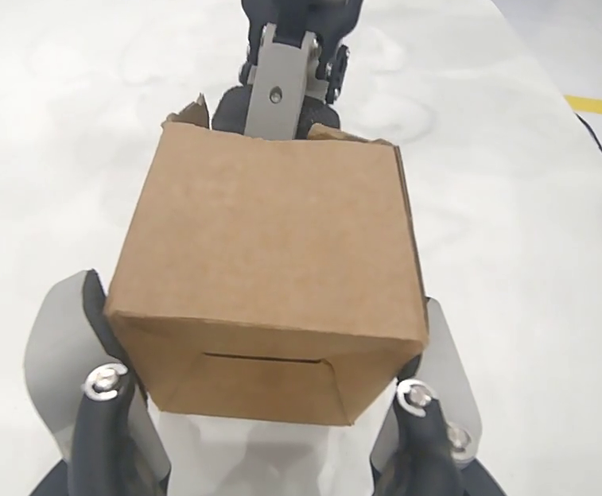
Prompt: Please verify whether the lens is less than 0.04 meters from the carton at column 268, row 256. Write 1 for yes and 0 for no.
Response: 0

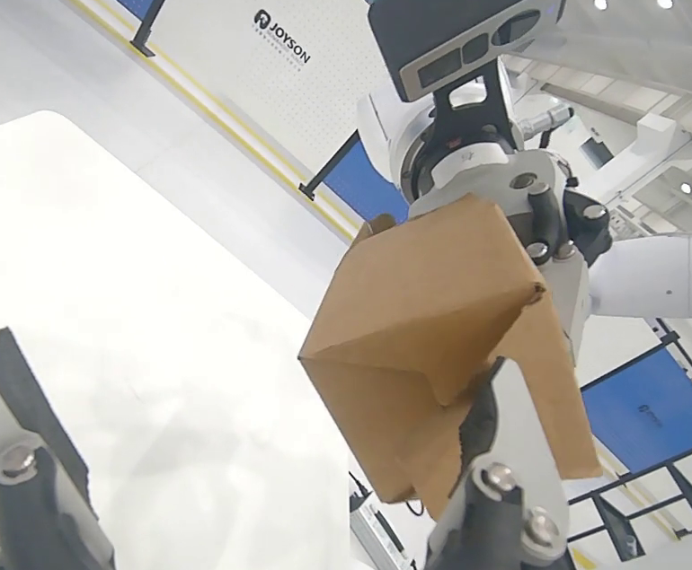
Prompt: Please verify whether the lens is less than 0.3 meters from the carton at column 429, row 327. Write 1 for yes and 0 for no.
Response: 1

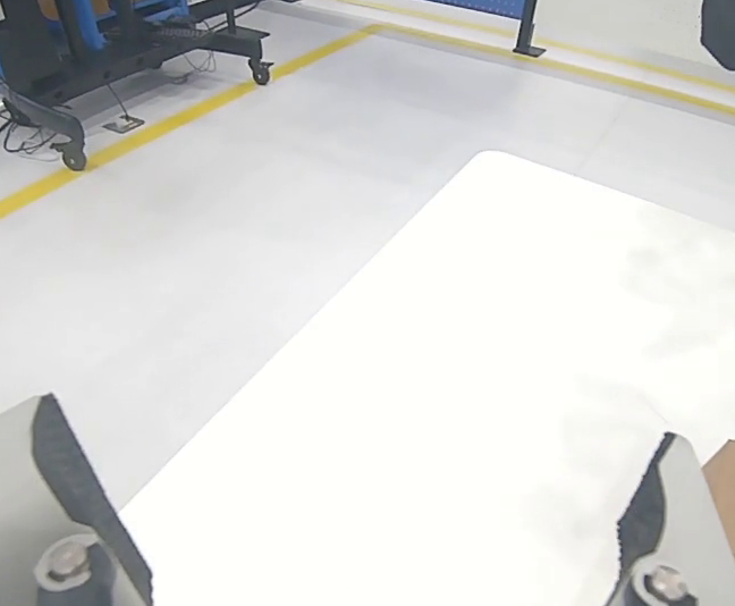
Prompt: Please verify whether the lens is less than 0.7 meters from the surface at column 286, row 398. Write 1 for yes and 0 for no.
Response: 1

